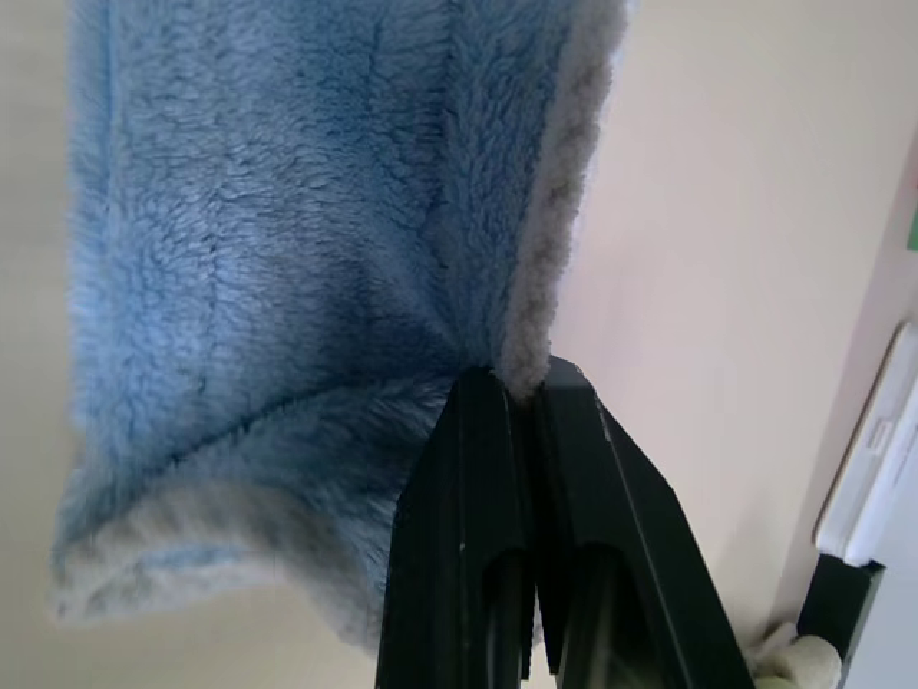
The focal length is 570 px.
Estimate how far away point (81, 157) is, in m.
0.08
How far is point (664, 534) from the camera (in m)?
0.06
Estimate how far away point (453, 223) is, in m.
0.10
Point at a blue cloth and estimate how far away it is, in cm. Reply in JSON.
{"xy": [286, 244], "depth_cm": 9.2}
